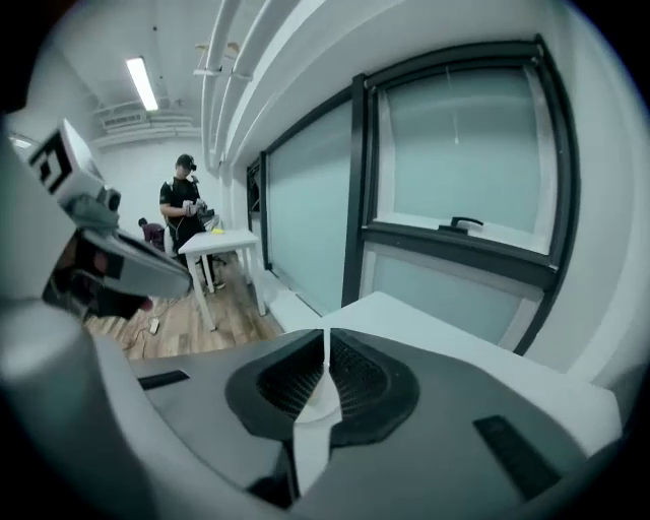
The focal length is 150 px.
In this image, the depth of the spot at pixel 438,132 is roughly 44 cm.
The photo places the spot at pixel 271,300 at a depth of 153 cm.
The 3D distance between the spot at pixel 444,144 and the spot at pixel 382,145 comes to 30 cm.
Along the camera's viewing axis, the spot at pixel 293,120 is 104 cm out.
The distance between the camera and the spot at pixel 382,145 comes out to 64 cm.
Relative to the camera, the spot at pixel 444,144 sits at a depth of 44 cm.
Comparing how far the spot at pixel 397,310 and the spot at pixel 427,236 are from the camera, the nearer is the spot at pixel 397,310.
